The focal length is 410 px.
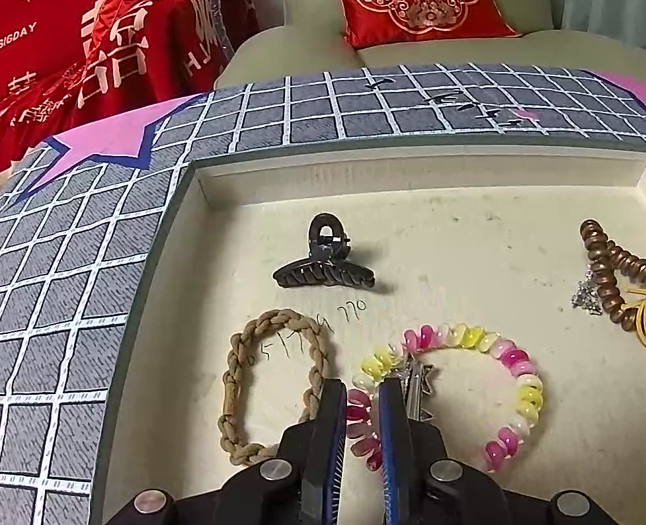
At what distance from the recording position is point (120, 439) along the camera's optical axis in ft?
0.373

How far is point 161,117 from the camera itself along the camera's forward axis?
0.360 meters

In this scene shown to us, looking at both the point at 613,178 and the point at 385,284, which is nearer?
the point at 385,284

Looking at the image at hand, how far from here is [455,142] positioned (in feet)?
0.682

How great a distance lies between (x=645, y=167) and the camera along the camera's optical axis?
20.4 centimetres

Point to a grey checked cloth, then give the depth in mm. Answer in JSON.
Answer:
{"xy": [30, 363], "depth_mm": 171}

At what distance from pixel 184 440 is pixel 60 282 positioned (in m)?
0.145

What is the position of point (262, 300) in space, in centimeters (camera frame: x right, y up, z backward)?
(-2.7, -1.7, -18.0)

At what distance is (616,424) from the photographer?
0.117 metres

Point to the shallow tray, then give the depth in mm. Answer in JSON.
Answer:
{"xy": [492, 178], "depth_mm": 219}

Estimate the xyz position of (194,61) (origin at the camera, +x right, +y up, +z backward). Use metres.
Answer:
(-0.257, 0.390, -0.697)

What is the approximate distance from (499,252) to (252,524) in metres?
0.167

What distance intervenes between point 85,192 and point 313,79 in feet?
0.779

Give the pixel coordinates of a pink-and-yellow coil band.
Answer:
(524, 381)

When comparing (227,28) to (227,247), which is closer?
(227,247)

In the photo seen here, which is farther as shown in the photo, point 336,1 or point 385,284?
point 336,1

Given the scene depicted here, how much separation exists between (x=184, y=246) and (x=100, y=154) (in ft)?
0.698

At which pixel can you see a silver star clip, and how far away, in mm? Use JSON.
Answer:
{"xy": [416, 383], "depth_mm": 137}

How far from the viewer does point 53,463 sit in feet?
0.439

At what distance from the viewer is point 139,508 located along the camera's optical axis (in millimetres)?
65

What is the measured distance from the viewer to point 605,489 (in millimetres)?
101
